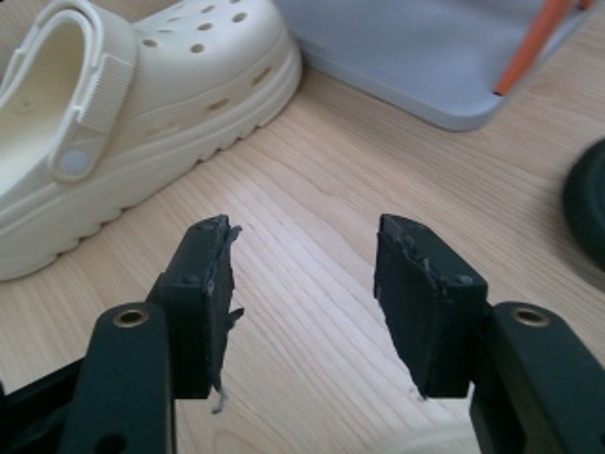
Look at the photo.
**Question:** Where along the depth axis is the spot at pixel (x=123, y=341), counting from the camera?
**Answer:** 6.3 cm

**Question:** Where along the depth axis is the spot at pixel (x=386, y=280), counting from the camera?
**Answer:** 9.9 cm

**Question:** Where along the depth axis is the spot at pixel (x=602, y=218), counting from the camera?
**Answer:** 19.8 cm

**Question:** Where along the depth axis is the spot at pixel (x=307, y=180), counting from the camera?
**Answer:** 25.5 cm

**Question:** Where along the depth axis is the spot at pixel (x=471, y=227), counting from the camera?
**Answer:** 22.7 cm

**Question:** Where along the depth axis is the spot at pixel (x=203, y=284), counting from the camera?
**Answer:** 7.3 cm

